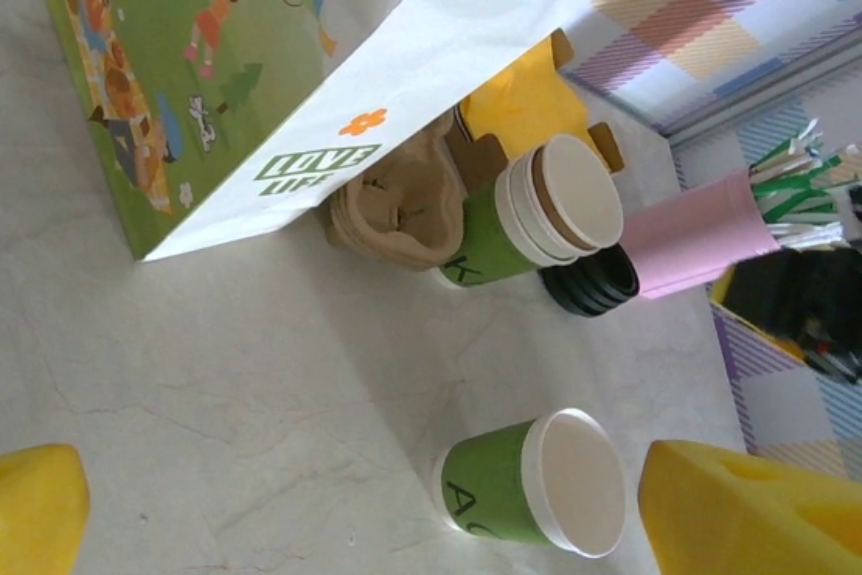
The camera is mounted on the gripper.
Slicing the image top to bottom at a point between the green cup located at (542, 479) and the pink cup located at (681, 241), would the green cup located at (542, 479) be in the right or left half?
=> left
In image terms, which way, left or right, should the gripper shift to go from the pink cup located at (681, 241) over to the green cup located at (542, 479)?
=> left
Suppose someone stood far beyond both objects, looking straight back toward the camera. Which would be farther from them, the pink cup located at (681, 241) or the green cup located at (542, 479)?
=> the green cup
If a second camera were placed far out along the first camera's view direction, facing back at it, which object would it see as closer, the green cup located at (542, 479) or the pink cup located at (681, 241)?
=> the pink cup
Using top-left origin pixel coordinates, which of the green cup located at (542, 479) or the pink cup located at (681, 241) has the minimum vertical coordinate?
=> the pink cup
